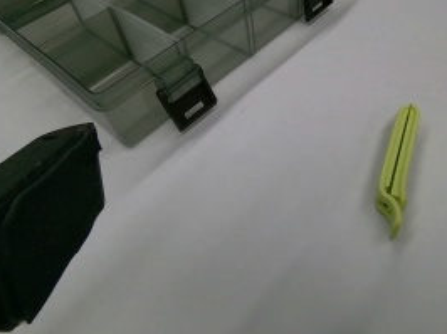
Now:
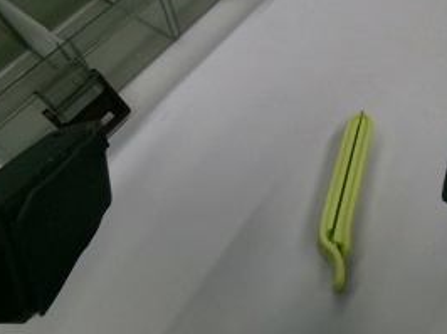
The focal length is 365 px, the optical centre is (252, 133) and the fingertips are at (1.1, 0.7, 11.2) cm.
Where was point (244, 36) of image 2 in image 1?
[307, 55]
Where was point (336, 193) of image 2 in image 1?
[392, 160]
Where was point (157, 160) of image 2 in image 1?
[238, 139]
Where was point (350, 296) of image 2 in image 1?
[405, 245]
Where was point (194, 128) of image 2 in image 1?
[268, 118]
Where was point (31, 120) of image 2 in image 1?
[146, 96]
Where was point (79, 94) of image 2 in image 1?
[184, 81]
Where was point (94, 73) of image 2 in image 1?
[197, 66]
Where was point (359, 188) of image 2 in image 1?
[411, 159]
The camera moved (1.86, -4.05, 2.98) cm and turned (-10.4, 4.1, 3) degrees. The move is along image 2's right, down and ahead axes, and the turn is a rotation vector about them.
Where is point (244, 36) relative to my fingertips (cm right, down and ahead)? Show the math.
Same point in image 1: (307, 55)
Lens distortion: small
Corrected for the turn = (307, 55) rotated by (10.4, -4.1, -3) degrees = (277, -19)
Parallax in y = -19 - 36 = -55 px
Pixels from centre = -19 - 133 = -152 px
Depth = (focal length * move down - pixels from centre * move ahead) / parallax = (365 * (-4.05) - (-152) * 2.98) / (-55) = (-1478.25 - (-452.96)) / (-55) = -1025.29 / (-55) = 18.6 cm
Right of the camera = (x - centre x) * depth / focal length = (244 - 252) * 18.6 / 365 = -0.4 cm
Down from the camera = (y - centre y) * depth / focal length = (36 - 133) * 18.6 / 365 = -4.9 cm
Offset = (right, down, depth) - fingertips = (-0.4, -4.9, 18.6) - (1.1, 0.7, 11.2) = (-1.5, -5.6, 7.4) cm
Would the fingertips close on that exact spot? no
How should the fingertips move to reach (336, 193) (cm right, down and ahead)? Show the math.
Same point in image 1: (392, 160)
Lens distortion: small
Corrected for the turn = (392, 160) rotated by (10.4, -4.1, -3) degrees = (363, 87)
Parallax in y = 87 - 193 = -106 px
Pixels from centre = 87 - 133 = -46 px
Depth = (focal length * move down - pixels from centre * move ahead) / parallax = (365 * (-4.05) - (-46) * 2.98) / (-106) = (-1478.25 - (-137.08)) / (-106) = -1341.17 / (-106) = 12.7 cm
Right of the camera = (x - centre x) * depth / focal length = (336 - 252) * 12.7 / 365 = 2.9 cm
Down from the camera = (y - centre y) * depth / focal length = (193 - 133) * 12.7 / 365 = 2.1 cm
Offset = (right, down, depth) - fingertips = (2.9, 2.1, 12.7) - (1.1, 0.7, 11.2) = (1.8, 1.4, 1.5) cm
Would the fingertips close on that exact spot? maybe
